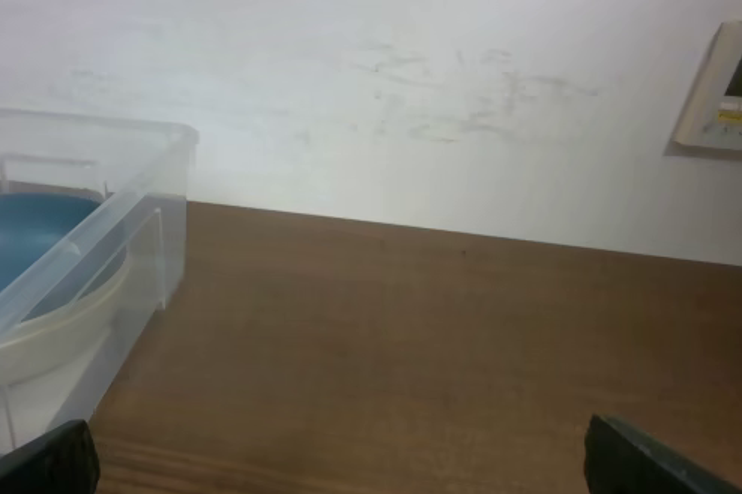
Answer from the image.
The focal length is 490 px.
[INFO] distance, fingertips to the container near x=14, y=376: 21.9 centimetres.
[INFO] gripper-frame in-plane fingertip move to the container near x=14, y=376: Left 16.0 centimetres, down 8.0 centimetres.
